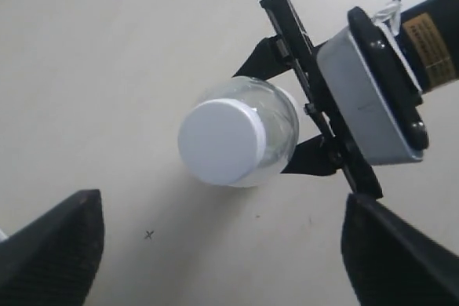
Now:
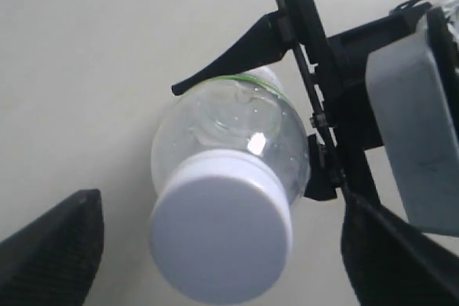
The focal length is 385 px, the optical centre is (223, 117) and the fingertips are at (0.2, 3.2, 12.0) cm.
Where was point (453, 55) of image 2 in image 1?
[366, 35]
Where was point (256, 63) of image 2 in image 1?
[262, 73]
